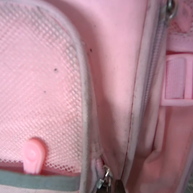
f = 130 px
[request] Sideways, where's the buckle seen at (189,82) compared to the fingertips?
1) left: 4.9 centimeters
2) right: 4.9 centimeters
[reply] 2)
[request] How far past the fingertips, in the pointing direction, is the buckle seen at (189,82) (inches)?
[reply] 0.6 inches
